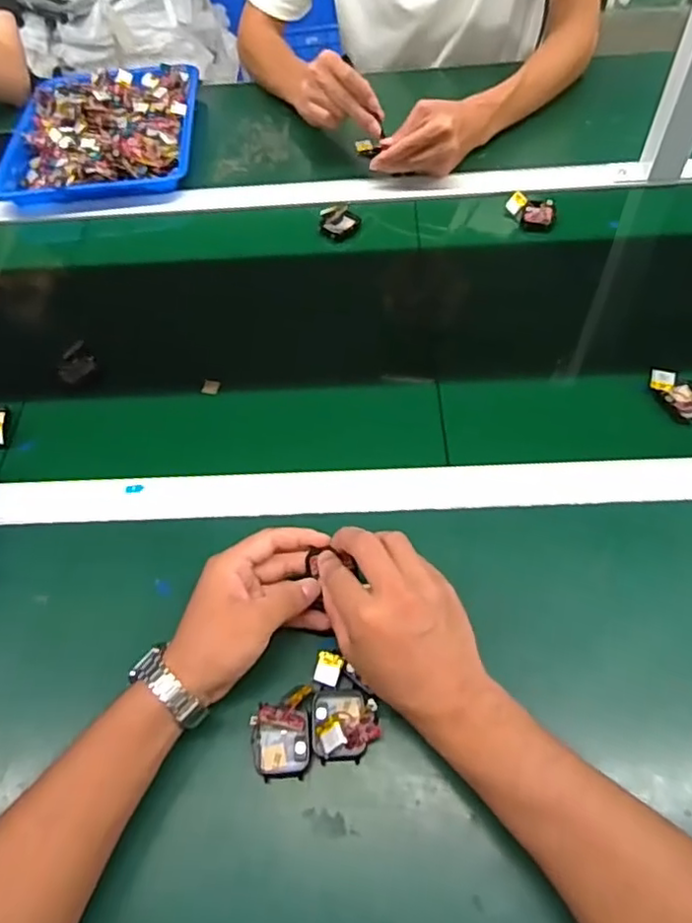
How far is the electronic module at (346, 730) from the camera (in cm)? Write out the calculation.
Edge pixels: (347, 690), (347, 760)
Physical size ≈ 4.8 cm
Size in pixels = 760 − 690 = 70 px
Focal length ≈ 620 px
Distance = focal length × physical size ÷ size in pixels = 620 × 4.8 ÷ 70 = 42.5 cm
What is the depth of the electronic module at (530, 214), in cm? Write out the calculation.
Edge pixels: (505, 211), (556, 211)
Physical size ≈ 6.0 cm
Size in pixels = 556 − 505 = 51 px
Distance = focal length × physical size ÷ size in pixels = 620 × 6.0 ÷ 51 = 72.9 cm
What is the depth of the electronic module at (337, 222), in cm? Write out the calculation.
Edge pixels: (318, 224), (361, 224)
Physical size ≈ 5.0 cm
Size in pixels = 361 − 318 = 43 px
Distance = focal length × physical size ÷ size in pixels = 620 × 5.0 ÷ 43 = 72.1 cm
